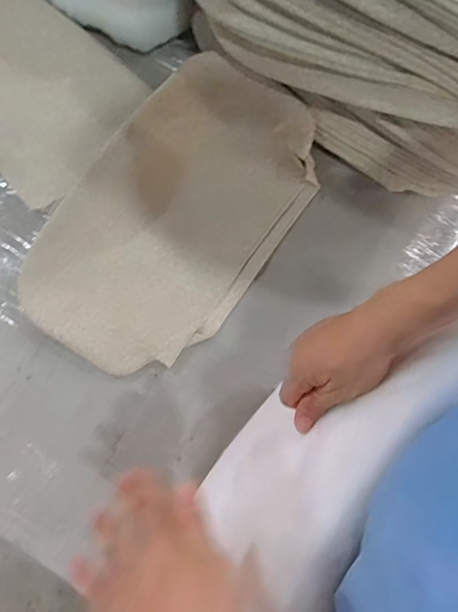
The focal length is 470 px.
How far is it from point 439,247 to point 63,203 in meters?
0.513

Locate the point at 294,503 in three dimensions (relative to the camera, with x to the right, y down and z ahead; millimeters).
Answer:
(56, 167, 397)

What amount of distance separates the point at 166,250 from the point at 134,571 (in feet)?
1.344

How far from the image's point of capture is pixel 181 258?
2.081 ft

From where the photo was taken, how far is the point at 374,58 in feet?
1.637

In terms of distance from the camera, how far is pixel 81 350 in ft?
1.924

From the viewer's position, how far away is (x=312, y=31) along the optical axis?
508 millimetres

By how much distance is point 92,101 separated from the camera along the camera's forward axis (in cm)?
63.1

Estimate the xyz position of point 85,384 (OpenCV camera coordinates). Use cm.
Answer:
(-17.9, 9.8, 58.9)

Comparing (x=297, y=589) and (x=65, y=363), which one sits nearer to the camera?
(x=297, y=589)

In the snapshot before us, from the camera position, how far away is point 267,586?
0.371 meters

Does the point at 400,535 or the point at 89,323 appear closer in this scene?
the point at 400,535

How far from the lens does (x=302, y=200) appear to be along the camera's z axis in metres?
0.663

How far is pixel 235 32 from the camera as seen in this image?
548 mm

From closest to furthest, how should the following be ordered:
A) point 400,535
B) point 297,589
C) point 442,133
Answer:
point 400,535
point 297,589
point 442,133

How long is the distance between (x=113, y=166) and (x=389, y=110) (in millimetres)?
339

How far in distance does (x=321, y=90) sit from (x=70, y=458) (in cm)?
52.9

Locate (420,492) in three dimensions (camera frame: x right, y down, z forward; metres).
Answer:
(0.123, 0.120, 0.304)

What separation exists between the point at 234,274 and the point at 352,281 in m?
0.159

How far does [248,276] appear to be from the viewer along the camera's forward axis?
0.627m

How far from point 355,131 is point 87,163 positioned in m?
0.353

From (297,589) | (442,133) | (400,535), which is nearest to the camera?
(400,535)

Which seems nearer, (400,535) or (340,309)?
(400,535)
